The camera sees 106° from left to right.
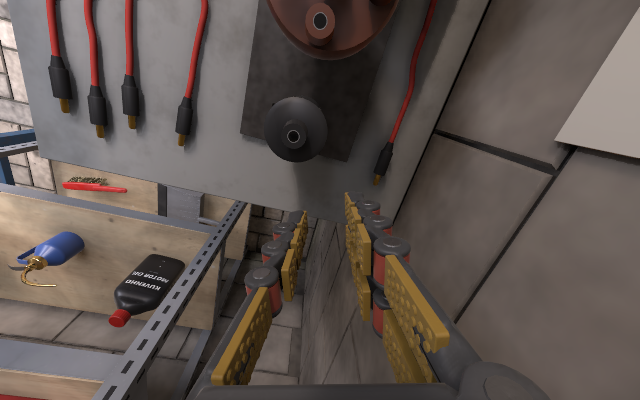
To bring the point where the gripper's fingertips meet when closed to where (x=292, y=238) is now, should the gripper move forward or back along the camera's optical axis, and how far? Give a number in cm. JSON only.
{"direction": "back", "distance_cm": 2.7}

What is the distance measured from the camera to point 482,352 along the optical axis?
0.192 metres

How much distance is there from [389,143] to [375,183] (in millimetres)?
59

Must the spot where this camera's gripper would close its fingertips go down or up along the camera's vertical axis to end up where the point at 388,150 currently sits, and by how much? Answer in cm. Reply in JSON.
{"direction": "up", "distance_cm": 8.9}

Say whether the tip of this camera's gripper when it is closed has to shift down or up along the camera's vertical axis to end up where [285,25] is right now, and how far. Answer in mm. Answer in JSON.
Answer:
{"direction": "up", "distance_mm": 153}

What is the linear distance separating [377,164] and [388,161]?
0.015 meters

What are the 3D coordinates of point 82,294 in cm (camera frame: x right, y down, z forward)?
(-83.3, 33.1, 85.2)

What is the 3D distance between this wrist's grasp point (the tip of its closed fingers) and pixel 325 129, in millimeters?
98

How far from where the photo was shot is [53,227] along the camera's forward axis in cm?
74.1

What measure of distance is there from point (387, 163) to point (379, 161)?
1.1cm

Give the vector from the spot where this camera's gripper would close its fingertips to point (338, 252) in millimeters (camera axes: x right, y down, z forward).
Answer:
(51, 135, 557)

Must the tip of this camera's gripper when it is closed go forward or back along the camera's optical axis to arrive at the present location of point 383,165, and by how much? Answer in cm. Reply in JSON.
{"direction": "forward", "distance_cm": 16.6}

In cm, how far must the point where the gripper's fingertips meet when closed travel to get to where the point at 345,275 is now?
46.9

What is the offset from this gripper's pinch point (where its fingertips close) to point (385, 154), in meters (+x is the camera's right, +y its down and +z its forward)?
(0.084, -0.083, 0.161)

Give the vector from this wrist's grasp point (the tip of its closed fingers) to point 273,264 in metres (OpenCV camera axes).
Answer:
(-0.027, 0.009, -0.051)

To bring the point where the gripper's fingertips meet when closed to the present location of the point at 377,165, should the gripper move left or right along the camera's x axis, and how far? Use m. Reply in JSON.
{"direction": "right", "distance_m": 0.076}

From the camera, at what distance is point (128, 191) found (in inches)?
45.20

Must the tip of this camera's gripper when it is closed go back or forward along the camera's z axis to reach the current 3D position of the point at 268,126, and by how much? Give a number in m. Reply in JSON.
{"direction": "forward", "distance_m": 0.045}

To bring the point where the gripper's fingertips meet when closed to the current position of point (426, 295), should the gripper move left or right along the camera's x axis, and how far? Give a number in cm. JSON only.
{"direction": "right", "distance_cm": 2.7}

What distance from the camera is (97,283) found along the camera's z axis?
83.3 cm
